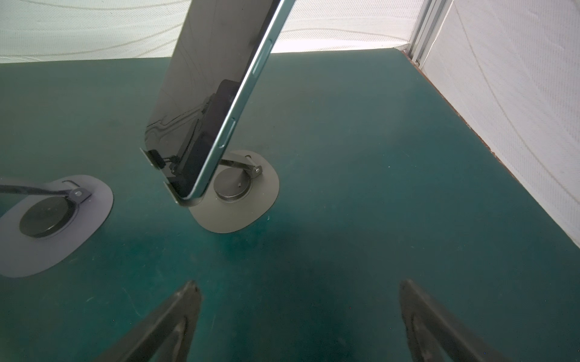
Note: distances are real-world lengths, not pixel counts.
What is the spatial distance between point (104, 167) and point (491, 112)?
484 mm

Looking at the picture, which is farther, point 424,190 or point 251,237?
point 424,190

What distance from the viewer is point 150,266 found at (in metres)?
0.153

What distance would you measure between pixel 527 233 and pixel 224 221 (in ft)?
0.853

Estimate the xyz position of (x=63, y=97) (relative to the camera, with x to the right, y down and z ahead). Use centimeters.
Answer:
(-31.8, -9.7, 27.2)

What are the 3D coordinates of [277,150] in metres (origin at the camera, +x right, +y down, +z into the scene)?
(-0.024, -0.025, 0.225)

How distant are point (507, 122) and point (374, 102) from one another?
0.175m

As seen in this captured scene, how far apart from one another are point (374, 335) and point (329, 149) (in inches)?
6.18

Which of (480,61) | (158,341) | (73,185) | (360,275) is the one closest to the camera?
(158,341)

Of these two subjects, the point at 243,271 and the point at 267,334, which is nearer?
the point at 267,334

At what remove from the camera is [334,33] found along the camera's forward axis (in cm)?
36.8

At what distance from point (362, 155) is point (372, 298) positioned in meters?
0.131

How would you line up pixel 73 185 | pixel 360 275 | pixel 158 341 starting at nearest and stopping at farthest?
pixel 158 341 → pixel 360 275 → pixel 73 185

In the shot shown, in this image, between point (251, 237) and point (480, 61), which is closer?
point (251, 237)

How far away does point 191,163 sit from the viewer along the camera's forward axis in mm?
125

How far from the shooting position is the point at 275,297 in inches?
5.65

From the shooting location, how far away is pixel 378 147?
0.758 feet

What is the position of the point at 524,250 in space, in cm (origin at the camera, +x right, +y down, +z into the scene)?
(18.5, 5.9, 16.6)

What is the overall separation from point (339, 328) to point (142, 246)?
159 millimetres

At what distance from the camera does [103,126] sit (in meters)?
0.242

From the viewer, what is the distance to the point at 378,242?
168mm

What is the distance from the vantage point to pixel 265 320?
0.135 metres

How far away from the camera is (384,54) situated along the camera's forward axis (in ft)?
1.195
